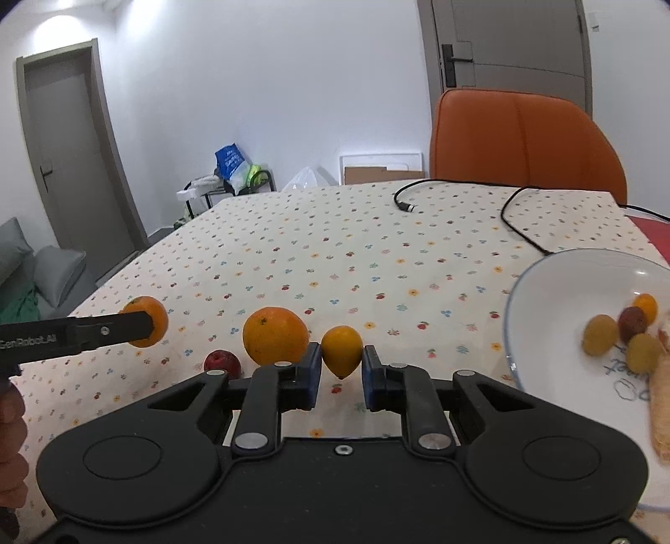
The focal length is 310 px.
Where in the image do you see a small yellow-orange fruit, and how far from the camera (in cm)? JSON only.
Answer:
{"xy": [341, 350], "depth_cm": 13.2}

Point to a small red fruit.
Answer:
[222,363]

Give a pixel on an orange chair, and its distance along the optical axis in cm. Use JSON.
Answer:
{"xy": [524, 142], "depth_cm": 52.8}

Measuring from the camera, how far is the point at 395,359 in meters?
0.192

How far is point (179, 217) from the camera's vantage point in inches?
94.58

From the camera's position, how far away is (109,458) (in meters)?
0.040

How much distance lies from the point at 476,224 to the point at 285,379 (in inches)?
12.10

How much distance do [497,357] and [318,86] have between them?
176.1 cm

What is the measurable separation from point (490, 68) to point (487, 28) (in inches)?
9.06

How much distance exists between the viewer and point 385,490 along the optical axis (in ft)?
0.144

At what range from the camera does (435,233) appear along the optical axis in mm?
330

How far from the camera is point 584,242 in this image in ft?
0.896

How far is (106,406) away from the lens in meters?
0.177

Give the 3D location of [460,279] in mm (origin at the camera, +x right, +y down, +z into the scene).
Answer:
(98, 2, 251)

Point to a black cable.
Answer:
(503, 217)

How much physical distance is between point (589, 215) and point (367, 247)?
0.318 meters

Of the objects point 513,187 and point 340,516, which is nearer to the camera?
point 340,516

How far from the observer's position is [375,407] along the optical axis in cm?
9.6

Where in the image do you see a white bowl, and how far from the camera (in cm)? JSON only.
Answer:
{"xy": [545, 301], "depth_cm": 17.6}

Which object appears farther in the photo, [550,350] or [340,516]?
[550,350]

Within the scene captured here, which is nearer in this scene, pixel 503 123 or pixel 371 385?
pixel 371 385

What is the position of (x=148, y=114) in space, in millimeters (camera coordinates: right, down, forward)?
(-1588, -1316, 1907)
